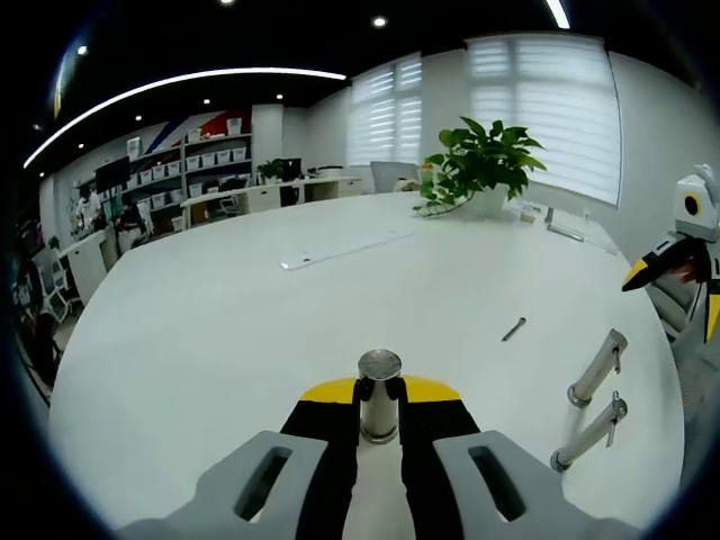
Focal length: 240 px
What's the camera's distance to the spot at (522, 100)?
roughly 1.55 metres
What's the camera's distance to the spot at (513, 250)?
roughly 0.45 metres
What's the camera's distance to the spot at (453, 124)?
roughly 2.24 metres
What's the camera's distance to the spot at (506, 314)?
roughly 0.24 metres
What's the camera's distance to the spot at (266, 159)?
roughly 4.23 metres
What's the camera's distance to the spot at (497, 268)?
roughly 0.36 metres
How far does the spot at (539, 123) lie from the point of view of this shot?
roughly 1.53 metres
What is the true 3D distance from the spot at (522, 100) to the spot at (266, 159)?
roughly 4.68 metres
